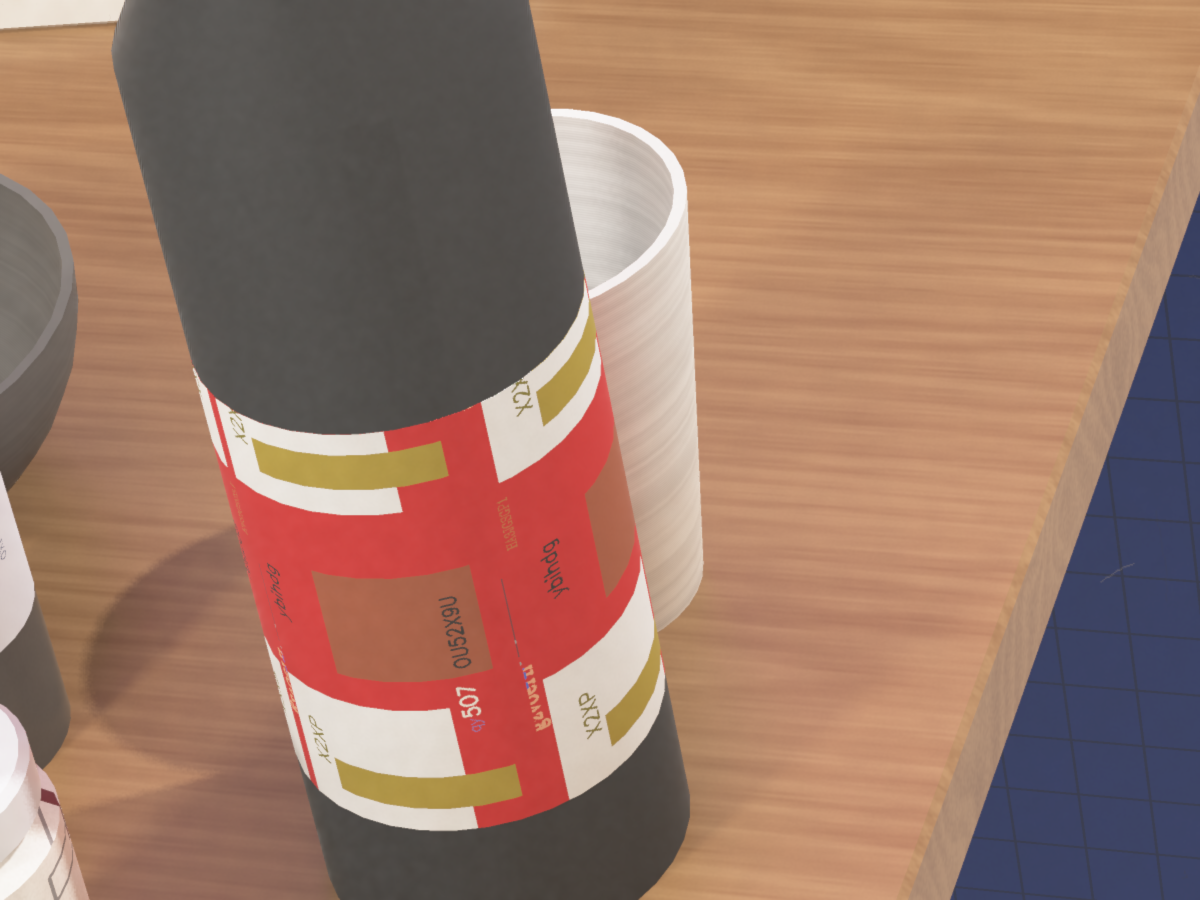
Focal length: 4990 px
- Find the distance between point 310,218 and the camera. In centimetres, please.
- 102.2 cm
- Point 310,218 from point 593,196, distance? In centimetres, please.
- 20.8 cm
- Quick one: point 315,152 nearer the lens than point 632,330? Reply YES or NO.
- YES
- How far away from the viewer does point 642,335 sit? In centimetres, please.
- 117.0 cm
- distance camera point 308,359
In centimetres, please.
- 104.6 cm
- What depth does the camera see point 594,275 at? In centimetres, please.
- 123.4 cm
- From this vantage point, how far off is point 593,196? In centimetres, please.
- 122.1 cm
